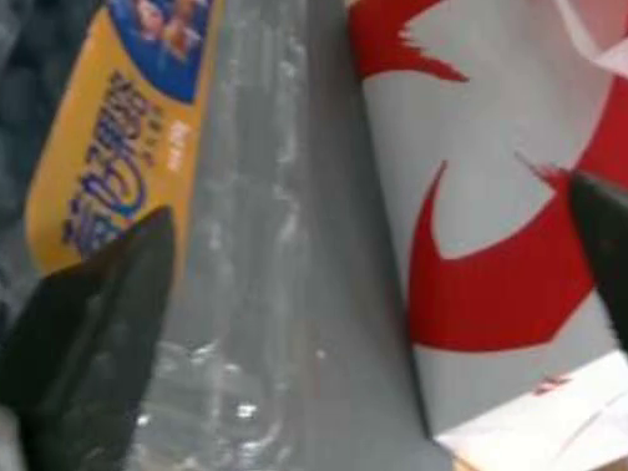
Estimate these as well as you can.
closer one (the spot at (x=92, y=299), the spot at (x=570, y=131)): the spot at (x=92, y=299)
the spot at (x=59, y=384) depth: 8.4 cm
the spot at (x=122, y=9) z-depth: 16.5 cm
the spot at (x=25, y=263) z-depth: 13.0 cm
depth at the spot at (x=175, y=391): 19.5 cm
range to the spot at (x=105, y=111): 14.9 cm
